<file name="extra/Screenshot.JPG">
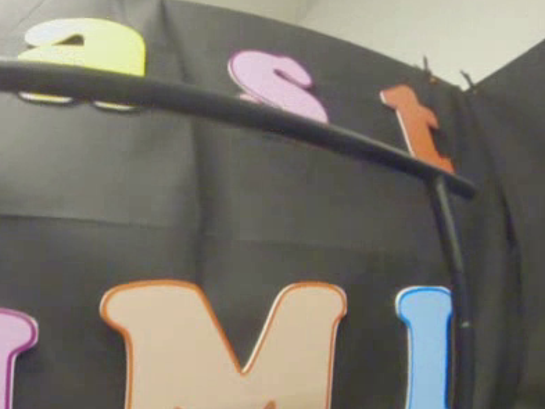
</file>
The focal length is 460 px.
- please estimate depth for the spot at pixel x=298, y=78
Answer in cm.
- 87 cm
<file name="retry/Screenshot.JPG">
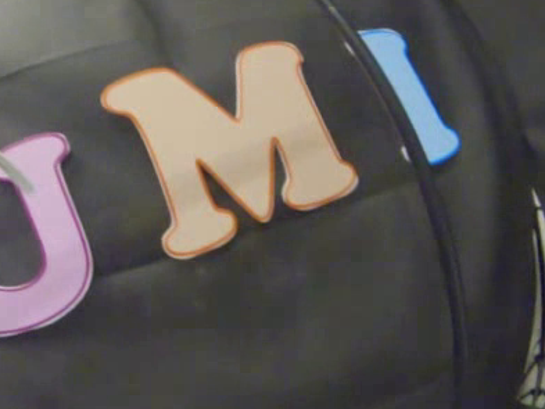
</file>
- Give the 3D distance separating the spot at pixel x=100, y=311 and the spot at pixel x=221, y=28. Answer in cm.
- 53 cm
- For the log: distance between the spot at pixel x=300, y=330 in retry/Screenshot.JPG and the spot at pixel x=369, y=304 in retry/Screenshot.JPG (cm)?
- 13 cm
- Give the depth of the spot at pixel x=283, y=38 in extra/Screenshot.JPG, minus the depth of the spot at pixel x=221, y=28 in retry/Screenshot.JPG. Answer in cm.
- 26 cm
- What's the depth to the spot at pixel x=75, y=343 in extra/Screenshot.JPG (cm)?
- 40 cm
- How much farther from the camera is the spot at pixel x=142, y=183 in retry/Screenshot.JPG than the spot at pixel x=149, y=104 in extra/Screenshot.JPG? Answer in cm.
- 40 cm
